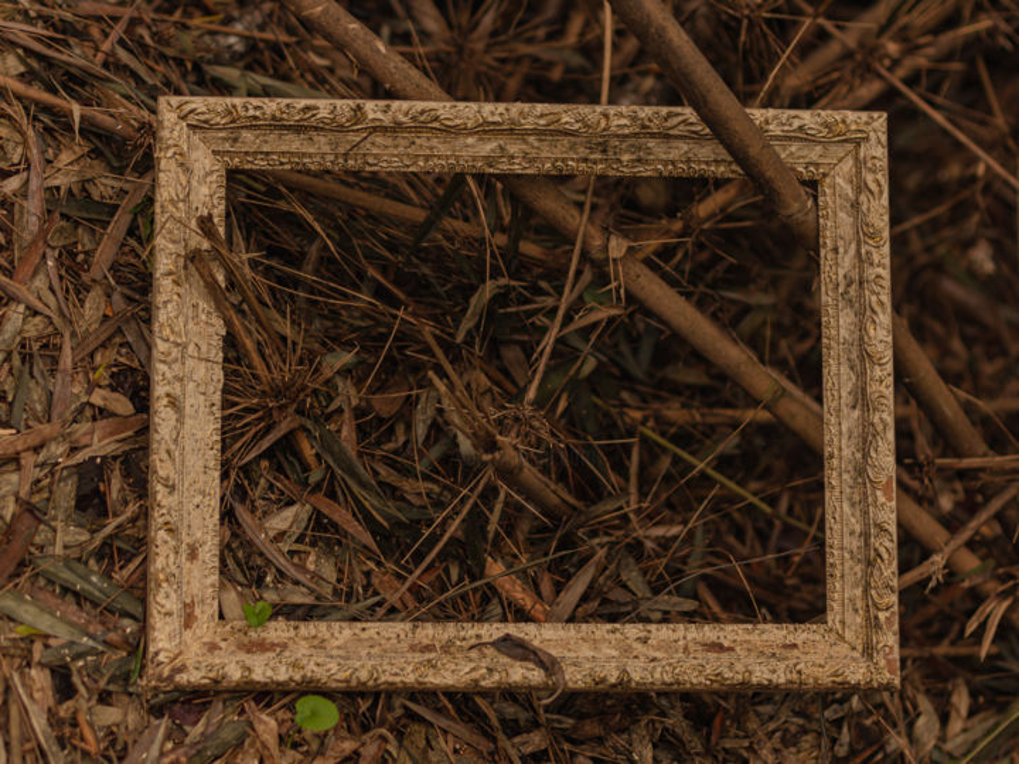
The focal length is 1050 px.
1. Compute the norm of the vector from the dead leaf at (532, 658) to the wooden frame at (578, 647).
Roughly 26 millimetres.
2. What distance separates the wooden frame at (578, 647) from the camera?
Roughly 583 millimetres.
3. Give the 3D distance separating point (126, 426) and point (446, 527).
Roughly 193 millimetres.
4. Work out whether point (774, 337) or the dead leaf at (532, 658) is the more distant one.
Point (774, 337).
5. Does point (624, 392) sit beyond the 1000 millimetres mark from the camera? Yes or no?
No.
